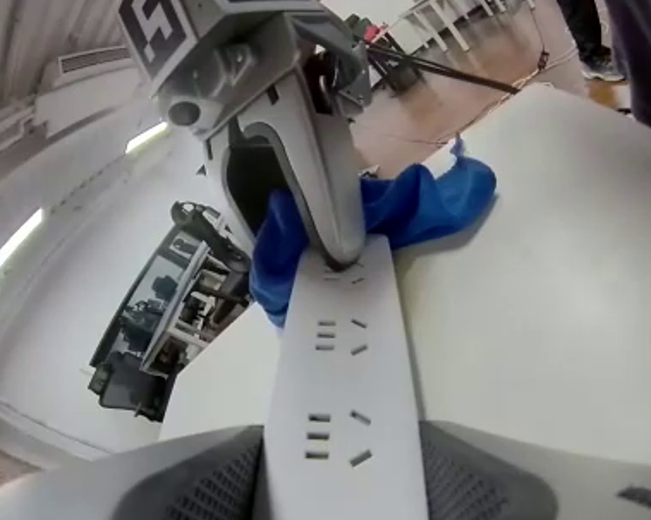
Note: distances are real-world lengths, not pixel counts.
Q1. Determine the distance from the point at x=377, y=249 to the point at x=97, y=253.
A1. roughly 451.0 centimeters

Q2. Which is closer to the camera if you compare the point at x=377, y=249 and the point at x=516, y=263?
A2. the point at x=516, y=263

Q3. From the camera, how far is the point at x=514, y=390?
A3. roughly 8.0 centimeters

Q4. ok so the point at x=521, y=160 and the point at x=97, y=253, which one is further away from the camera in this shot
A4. the point at x=97, y=253

